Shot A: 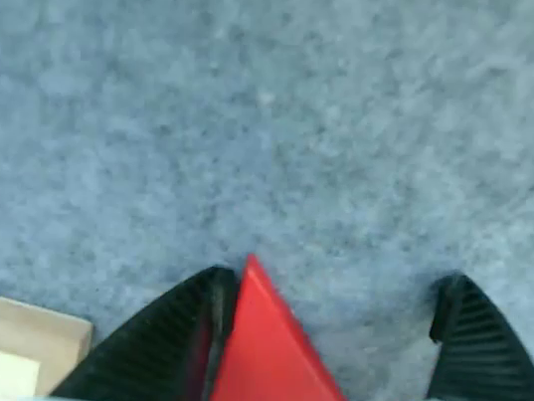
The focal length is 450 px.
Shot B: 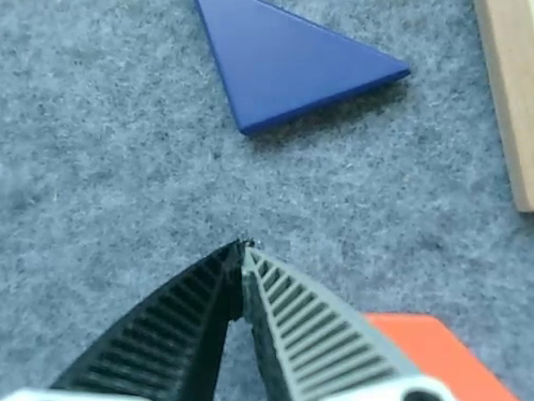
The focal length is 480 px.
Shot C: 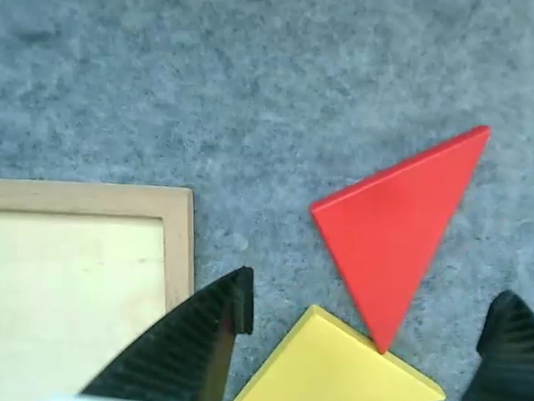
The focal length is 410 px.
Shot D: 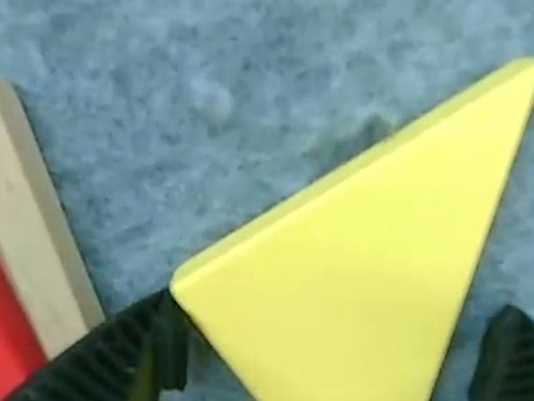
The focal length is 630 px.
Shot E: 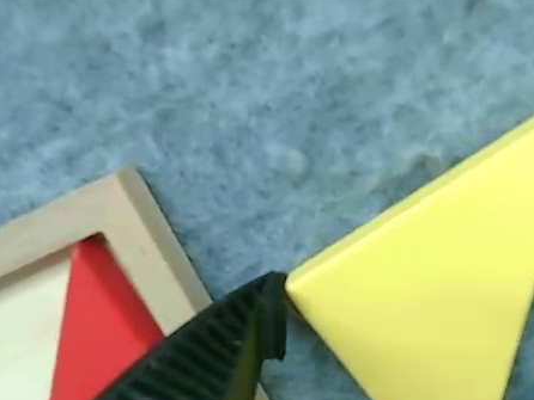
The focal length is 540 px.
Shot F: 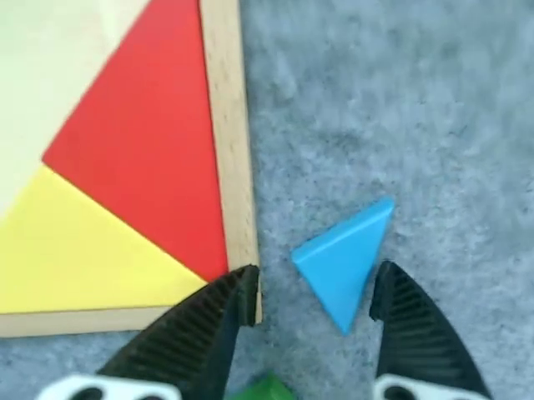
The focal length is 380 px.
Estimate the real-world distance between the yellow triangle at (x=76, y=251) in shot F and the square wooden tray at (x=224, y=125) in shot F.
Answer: 6.2 centimeters.
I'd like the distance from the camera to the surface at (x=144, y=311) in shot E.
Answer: 12.4 centimeters.
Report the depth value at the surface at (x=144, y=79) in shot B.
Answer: 13.8 centimeters.
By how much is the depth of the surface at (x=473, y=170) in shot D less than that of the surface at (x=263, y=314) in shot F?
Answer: 3.1 centimeters.
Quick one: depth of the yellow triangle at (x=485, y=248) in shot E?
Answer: 10.1 centimeters.
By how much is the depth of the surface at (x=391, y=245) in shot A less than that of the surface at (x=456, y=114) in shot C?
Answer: 3.6 centimeters.
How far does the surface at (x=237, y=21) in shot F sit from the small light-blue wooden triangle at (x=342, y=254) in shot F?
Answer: 7.2 centimeters.
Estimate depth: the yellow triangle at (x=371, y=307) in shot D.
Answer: 10.8 centimeters.
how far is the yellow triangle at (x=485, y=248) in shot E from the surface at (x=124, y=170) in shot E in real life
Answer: 7.4 centimeters.
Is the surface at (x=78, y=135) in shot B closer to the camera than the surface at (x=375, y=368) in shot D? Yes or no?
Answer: No.
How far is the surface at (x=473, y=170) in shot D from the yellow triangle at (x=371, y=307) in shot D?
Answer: 2.8 centimeters.
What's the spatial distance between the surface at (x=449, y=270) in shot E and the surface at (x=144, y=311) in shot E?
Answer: 6.7 centimeters.
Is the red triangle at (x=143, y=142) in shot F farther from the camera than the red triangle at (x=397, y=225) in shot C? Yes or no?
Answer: No.
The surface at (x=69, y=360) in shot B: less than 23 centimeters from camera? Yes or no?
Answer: Yes.
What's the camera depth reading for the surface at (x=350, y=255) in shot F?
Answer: 11.6 centimeters.
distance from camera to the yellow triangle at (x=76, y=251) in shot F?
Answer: 11.7 centimeters.
